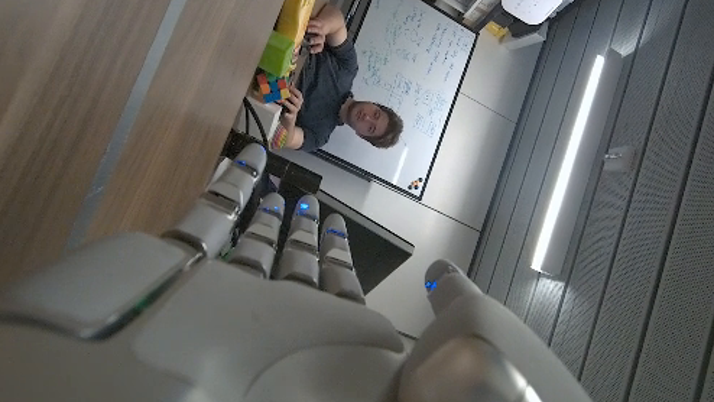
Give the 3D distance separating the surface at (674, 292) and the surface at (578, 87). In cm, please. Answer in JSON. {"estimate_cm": 134}
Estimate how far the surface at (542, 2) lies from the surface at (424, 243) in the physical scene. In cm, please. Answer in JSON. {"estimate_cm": 154}
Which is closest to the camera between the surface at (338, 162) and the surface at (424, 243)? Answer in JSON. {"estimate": "surface at (338, 162)"}
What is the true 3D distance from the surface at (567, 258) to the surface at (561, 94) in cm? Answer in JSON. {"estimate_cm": 112}
